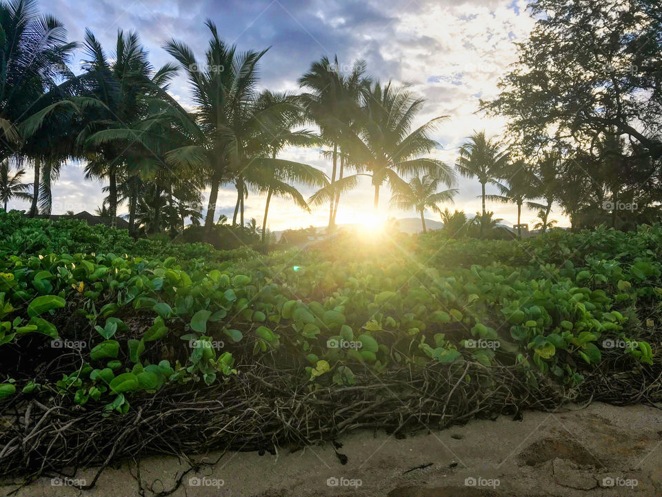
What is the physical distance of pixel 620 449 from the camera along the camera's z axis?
6.70 ft

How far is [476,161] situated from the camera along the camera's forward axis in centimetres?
4059

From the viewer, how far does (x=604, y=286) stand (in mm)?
3682

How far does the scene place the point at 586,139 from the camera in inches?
744

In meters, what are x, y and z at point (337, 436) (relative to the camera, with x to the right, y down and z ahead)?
(0.03, 0.90, 2.03)

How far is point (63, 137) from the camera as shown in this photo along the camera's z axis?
22.8 meters

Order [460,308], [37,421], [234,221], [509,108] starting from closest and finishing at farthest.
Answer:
[37,421] → [460,308] → [509,108] → [234,221]

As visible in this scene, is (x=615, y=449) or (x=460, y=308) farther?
(x=460, y=308)

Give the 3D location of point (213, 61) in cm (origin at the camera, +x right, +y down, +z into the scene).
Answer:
(-540, -856, 1948)

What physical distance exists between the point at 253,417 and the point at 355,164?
24.9 metres

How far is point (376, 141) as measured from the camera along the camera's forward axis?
24.5m

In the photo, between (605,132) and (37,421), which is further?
(605,132)

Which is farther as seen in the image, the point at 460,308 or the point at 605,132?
the point at 605,132

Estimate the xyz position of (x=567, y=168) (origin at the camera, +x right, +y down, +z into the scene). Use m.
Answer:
(11.10, -3.74, 19.95)

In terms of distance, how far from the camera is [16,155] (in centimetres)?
2227

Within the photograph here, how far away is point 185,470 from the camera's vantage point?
180 centimetres

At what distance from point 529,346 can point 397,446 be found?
1034 millimetres

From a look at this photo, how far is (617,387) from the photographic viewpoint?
2.66 m

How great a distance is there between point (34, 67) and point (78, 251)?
21716 millimetres

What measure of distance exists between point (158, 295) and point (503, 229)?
2028 centimetres

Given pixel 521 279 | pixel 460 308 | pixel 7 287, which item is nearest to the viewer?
pixel 7 287

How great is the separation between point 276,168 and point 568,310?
61.7 ft

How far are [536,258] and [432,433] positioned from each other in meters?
3.53
